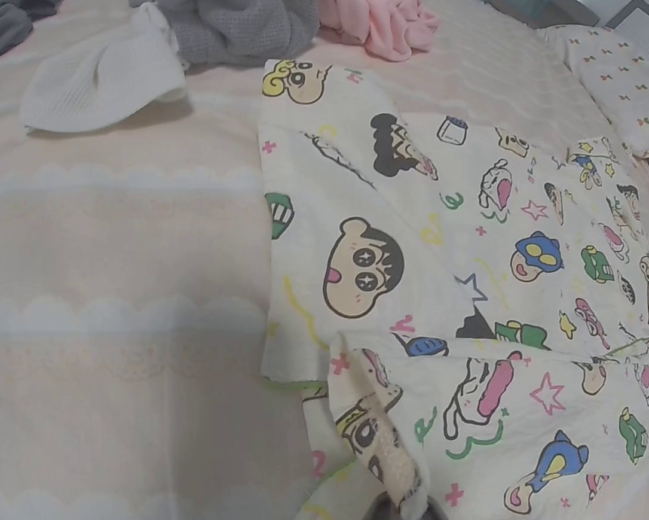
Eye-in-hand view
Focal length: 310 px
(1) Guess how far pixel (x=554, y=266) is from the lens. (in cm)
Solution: 19.8 cm.
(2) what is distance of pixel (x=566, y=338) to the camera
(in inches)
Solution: Close to 6.6 in.
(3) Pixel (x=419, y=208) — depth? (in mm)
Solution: 188 mm.
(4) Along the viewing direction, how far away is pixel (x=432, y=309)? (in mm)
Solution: That's 136 mm.
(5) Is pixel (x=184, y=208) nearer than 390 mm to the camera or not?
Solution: Yes
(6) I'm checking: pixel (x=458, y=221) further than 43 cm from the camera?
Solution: No
